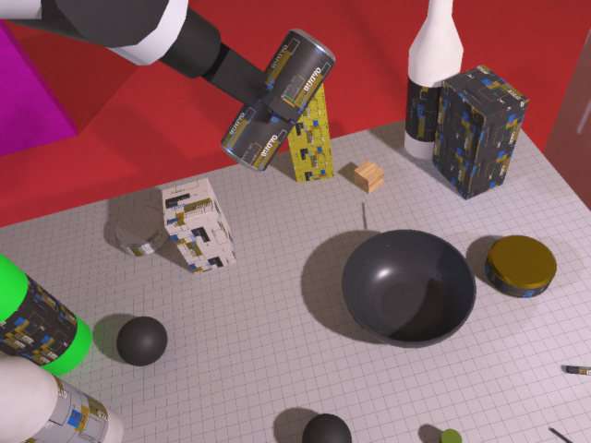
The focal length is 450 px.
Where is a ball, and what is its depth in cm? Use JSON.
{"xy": [141, 341], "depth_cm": 58.9}
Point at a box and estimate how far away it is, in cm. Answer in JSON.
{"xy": [476, 130], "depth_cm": 61.6}
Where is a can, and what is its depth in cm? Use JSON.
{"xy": [291, 84], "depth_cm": 41.6}
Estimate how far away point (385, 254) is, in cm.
64.7
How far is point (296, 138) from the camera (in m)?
0.719
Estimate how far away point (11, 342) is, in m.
0.554
